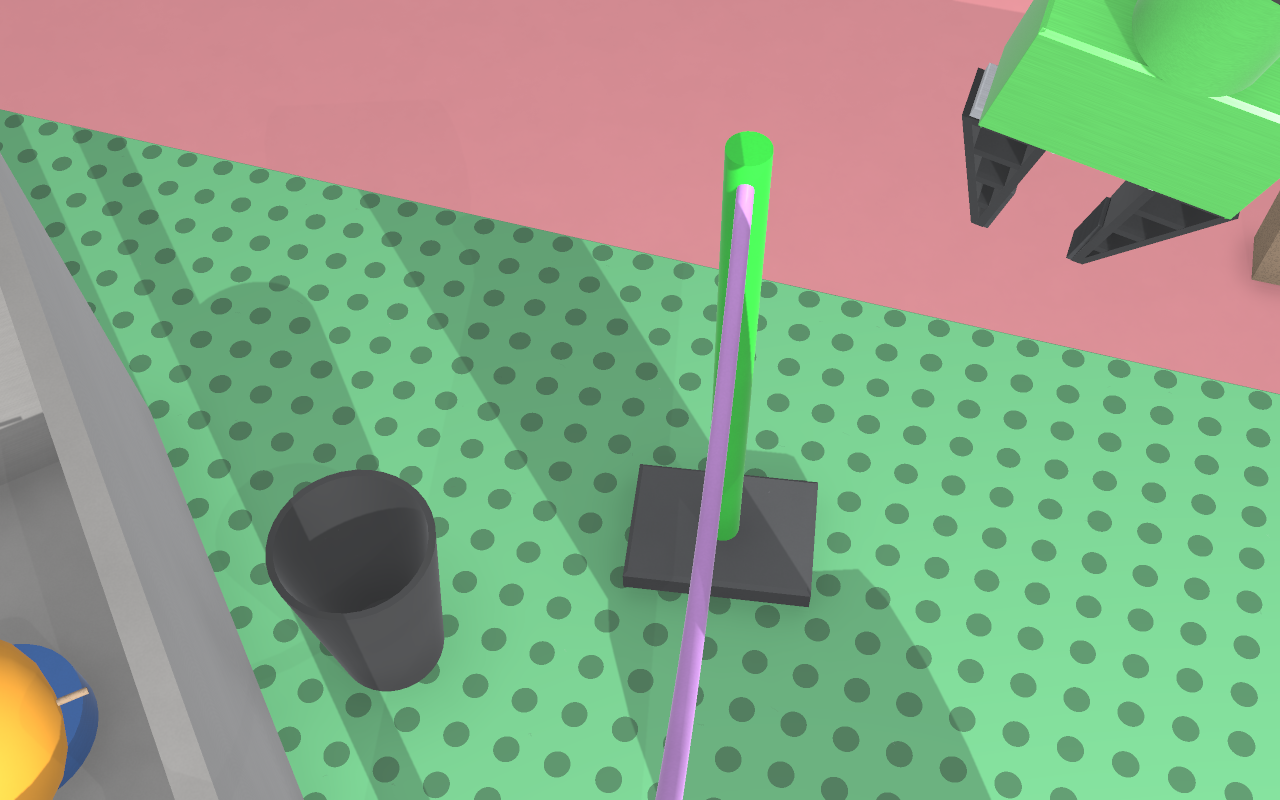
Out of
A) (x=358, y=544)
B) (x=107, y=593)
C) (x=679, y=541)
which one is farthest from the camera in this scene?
(x=679, y=541)

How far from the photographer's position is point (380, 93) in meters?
2.07

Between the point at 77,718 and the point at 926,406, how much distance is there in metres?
0.42

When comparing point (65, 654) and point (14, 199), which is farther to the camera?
point (65, 654)

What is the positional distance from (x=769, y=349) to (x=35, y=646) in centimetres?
38.1

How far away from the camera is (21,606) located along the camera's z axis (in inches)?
24.49

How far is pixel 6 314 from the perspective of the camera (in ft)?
1.91

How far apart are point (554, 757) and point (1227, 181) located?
0.36 m

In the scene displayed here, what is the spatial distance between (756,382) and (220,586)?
0.932ft

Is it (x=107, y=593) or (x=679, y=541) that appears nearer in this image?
(x=107, y=593)

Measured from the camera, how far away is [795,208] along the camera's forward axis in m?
1.92

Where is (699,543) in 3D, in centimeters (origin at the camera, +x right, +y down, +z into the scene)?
(1.7, 4.0, 37.2)

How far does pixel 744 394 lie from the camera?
1.719ft

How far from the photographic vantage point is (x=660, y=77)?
208.2cm

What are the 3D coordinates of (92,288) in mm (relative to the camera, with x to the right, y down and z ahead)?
(-303, -62, 734)

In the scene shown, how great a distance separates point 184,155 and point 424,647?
37.7cm

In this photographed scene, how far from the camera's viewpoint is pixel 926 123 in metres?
2.02

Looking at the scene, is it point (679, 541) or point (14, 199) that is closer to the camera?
point (14, 199)

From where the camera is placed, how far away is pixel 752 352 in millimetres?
504

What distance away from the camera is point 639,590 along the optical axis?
62.4 cm

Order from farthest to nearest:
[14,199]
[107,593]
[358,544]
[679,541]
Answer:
1. [679,541]
2. [358,544]
3. [14,199]
4. [107,593]

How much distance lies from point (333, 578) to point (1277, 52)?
0.42 metres

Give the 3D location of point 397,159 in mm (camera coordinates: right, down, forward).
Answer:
(-364, -361, 1992)
